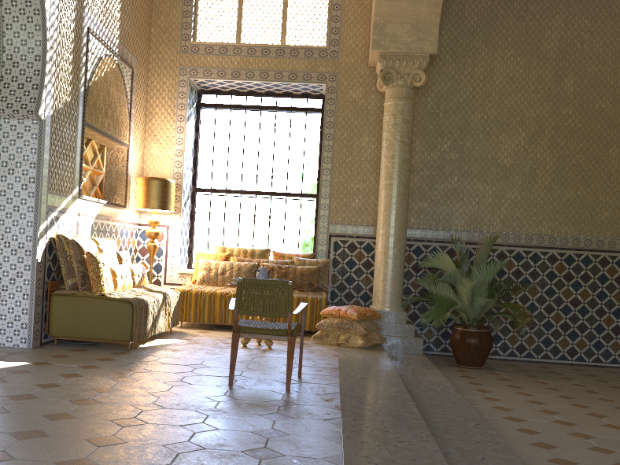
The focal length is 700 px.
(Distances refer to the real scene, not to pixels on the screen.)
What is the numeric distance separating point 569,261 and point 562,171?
1.79 m

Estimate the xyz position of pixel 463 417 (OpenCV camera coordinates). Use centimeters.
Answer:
(169, 204, 768)

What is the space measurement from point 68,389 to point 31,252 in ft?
9.82

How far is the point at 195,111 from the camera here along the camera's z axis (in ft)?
49.7

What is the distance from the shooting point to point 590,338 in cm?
1392

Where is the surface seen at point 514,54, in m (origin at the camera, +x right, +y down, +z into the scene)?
(4.05, -3.51, 14.16)

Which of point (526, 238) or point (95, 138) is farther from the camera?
point (526, 238)

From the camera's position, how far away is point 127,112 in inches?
515

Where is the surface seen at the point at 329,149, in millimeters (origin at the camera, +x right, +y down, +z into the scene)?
(384, -1681, 14216)

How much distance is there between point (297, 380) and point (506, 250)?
23.7ft

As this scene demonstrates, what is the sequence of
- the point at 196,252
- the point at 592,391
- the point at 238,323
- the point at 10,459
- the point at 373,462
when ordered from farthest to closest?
the point at 196,252, the point at 592,391, the point at 238,323, the point at 373,462, the point at 10,459

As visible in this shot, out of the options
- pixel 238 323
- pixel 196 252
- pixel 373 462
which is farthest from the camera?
pixel 196 252

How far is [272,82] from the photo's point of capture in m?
14.3

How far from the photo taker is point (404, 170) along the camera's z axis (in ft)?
43.5

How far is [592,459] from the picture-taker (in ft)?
22.9

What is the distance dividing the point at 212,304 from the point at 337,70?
536 centimetres

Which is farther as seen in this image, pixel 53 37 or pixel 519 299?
pixel 519 299

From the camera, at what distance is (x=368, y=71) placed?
46.7 ft

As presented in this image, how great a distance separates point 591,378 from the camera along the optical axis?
12295 millimetres

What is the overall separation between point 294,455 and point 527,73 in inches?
438

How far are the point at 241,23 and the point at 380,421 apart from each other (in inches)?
410

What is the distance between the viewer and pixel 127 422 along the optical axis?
5.73 metres

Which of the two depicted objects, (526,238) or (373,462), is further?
(526,238)
